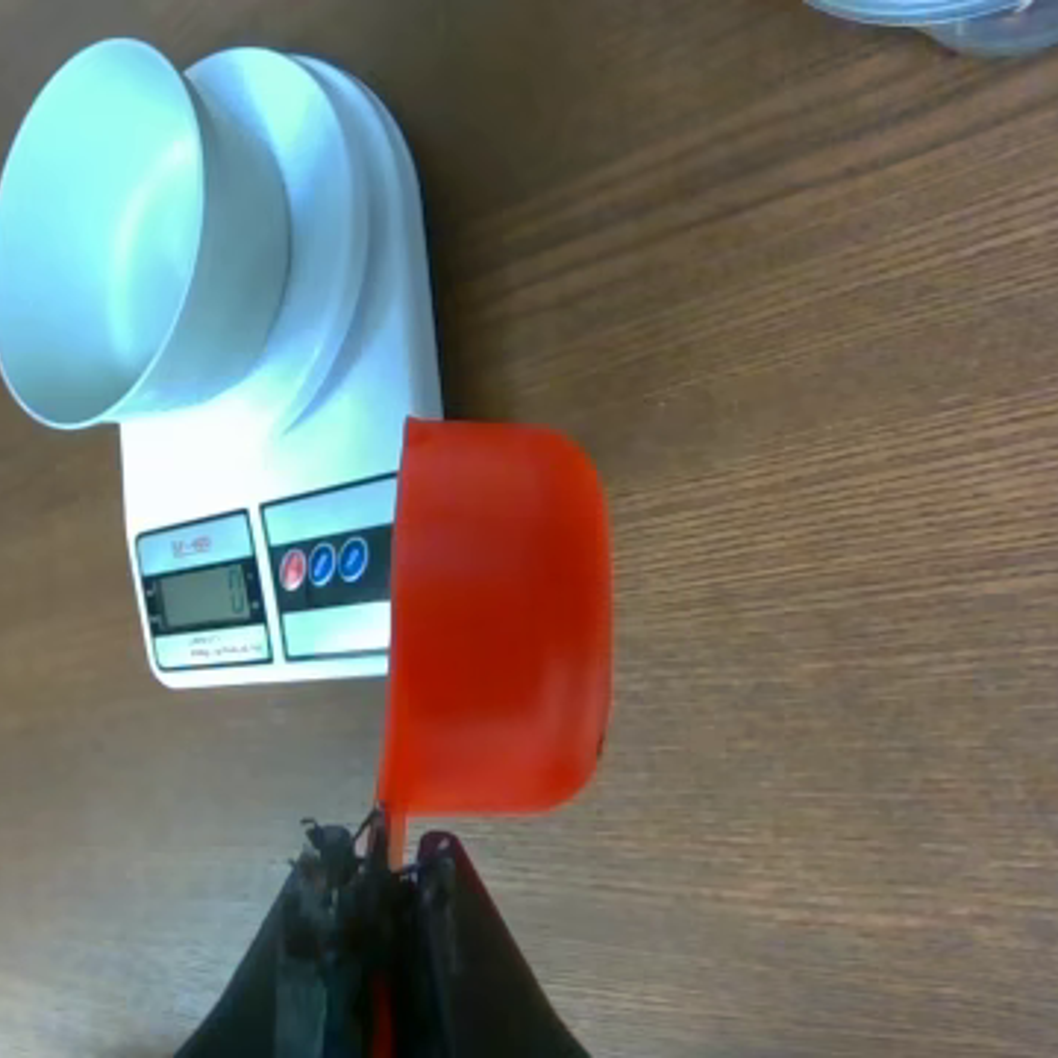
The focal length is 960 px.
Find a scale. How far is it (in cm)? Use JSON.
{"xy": [263, 468], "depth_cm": 33.4}
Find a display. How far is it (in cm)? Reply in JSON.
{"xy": [204, 598], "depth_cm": 36.0}
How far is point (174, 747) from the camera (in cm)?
39.8
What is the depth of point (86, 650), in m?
0.440
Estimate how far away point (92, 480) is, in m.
0.443
